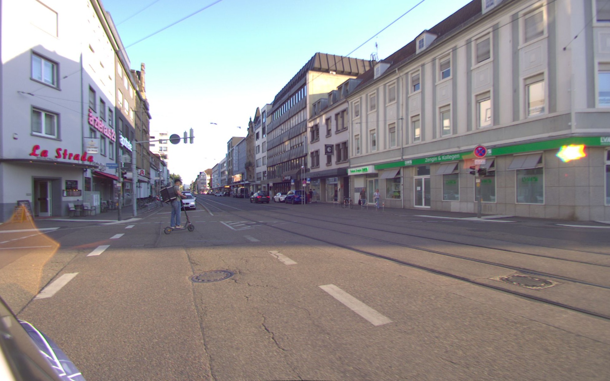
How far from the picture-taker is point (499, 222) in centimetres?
1383

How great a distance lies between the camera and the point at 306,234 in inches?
394

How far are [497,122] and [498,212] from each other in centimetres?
490

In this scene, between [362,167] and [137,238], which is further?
[362,167]

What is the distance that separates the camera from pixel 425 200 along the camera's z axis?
23601 mm

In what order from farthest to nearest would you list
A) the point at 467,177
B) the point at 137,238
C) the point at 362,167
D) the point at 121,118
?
the point at 121,118 > the point at 362,167 > the point at 467,177 > the point at 137,238

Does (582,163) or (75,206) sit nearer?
(582,163)

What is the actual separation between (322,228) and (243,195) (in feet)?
209

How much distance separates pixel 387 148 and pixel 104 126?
2516cm

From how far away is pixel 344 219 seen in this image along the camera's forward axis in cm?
1551

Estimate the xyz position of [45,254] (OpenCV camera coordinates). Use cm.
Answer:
(-573, 142, 714)

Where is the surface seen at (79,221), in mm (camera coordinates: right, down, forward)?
(-12355, 1735, 17717)

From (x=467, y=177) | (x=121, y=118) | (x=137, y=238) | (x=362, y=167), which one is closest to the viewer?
(x=137, y=238)

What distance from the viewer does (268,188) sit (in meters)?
67.1

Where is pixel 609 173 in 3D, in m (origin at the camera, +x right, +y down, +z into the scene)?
(13.81, -0.69, 14.13)

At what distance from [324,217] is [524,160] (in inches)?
411

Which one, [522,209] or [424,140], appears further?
[424,140]

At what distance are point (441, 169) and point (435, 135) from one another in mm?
2621

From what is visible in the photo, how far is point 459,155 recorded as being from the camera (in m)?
19.6

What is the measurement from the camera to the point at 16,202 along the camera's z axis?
55.7ft

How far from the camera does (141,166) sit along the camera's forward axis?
53.4 metres

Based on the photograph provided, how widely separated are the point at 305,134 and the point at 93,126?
89.6ft

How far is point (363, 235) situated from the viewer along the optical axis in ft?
31.2
